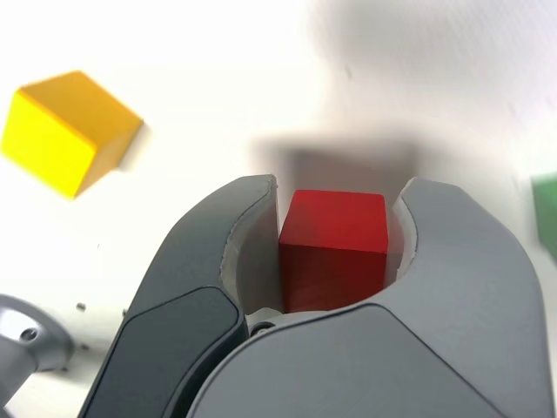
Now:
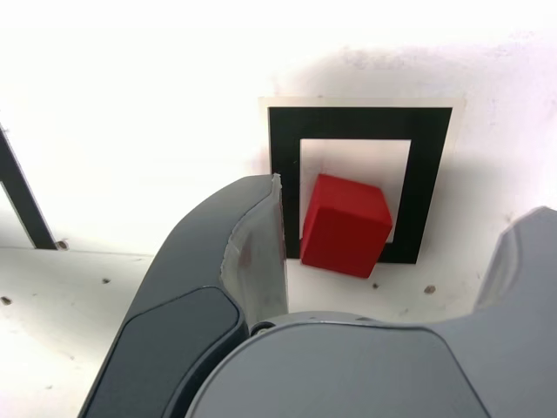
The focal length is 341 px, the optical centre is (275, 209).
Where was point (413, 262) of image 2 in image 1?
out of view
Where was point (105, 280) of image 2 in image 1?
out of view
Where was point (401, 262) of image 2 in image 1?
out of view
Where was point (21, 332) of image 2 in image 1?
out of view
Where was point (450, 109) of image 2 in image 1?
out of view
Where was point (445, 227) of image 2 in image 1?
out of view
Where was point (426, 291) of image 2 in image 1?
out of view
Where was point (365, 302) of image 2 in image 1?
out of view
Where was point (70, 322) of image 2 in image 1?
out of view
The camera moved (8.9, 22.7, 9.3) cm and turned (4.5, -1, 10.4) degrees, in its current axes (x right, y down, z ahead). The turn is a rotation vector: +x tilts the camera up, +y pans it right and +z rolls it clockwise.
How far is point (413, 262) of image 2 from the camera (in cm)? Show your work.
Match in image 1: out of view, so can't triangulate
Depth ≈ 23.0 cm
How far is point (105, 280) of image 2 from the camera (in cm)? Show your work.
Match in image 1: out of view, so can't triangulate
Depth ≈ 27.3 cm
